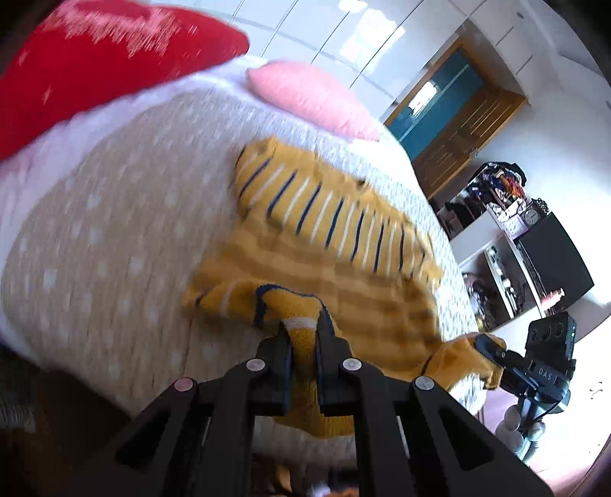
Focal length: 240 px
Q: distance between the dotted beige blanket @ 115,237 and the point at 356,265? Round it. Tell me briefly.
About 28 centimetres.
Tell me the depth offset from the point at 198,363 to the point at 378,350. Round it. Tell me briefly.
by 8 centimetres
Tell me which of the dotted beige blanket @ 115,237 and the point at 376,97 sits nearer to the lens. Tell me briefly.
The dotted beige blanket @ 115,237, I think.
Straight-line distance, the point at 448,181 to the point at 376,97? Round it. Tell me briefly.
123 centimetres
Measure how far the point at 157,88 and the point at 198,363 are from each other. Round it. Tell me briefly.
About 58 centimetres apart.
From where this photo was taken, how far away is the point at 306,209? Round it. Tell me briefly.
It's roughly 29 centimetres from the lens.
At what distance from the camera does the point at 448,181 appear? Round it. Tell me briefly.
It's roughly 220 centimetres from the lens.
